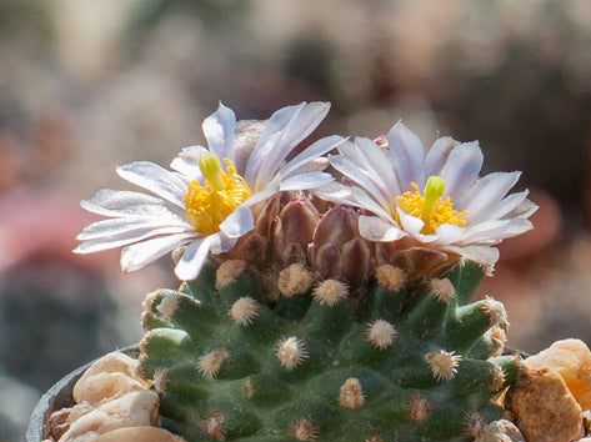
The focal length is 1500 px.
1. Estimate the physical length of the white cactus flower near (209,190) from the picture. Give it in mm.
I'd say 26 mm.
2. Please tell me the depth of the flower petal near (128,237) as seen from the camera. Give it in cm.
Maybe 13.1 cm.
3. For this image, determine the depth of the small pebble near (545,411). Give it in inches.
The depth is 5.3 in.
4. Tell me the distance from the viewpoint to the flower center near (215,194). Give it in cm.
It's 13.3 cm away.
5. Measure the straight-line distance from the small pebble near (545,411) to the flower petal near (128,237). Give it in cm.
Around 4.0 cm.
